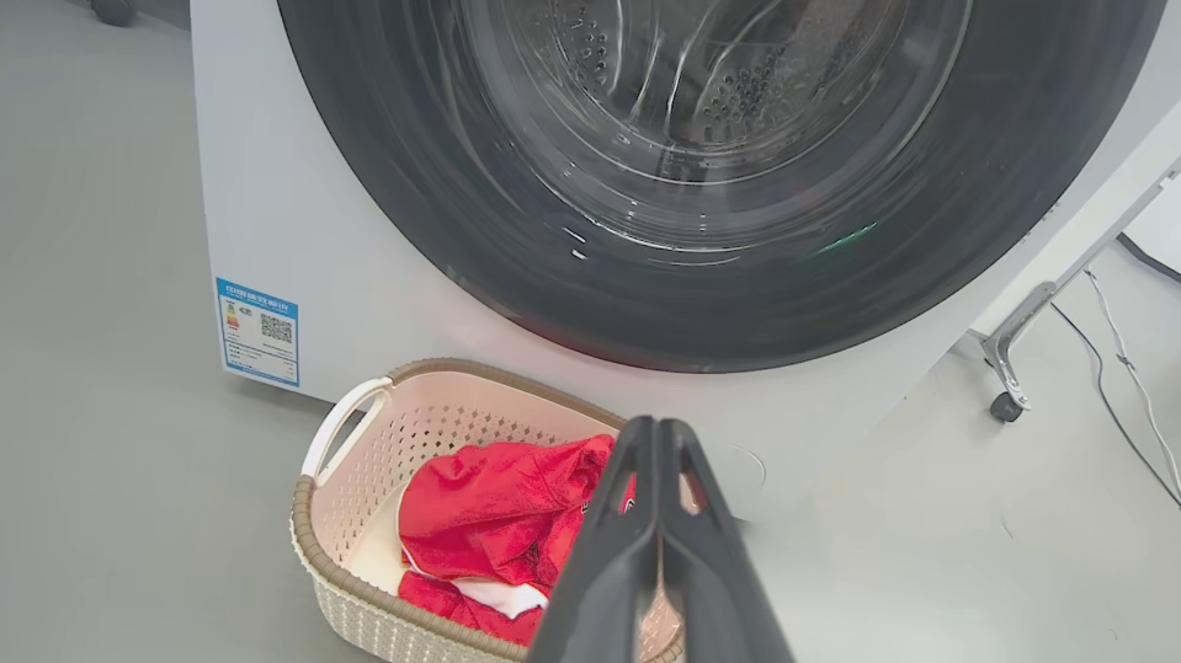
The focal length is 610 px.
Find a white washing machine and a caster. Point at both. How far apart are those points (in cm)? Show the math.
White washing machine: pixel (639, 146), depth: about 41.3 cm
Caster: pixel (108, 1), depth: about 81.0 cm
Gap in the image plane: about 86.3 cm
Depth gap = 81.0 - 41.3 = 39.7 cm
Distance = sqrt(gap in the image plane^2 + depth gap^2) = sqrt(86.3^2 + 39.7^2) = 95.0 cm
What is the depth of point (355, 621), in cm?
36.7
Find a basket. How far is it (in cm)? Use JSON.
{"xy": [453, 405], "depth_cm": 50.2}
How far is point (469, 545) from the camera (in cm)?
44.7
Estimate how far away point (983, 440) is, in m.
1.044
